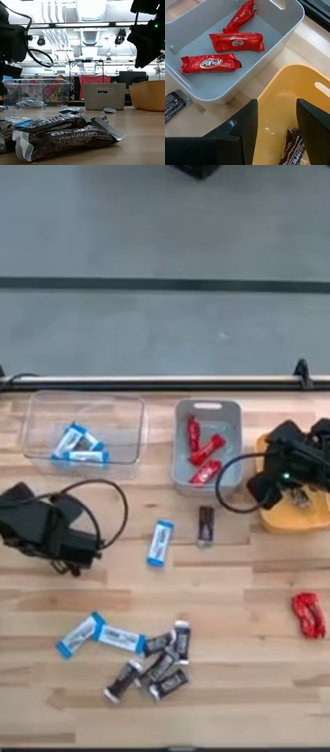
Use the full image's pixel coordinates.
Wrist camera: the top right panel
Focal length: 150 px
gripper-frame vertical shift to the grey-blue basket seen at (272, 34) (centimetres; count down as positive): -4.1
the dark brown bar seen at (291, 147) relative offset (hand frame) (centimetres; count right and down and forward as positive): +2.4, +10.1, +6.6
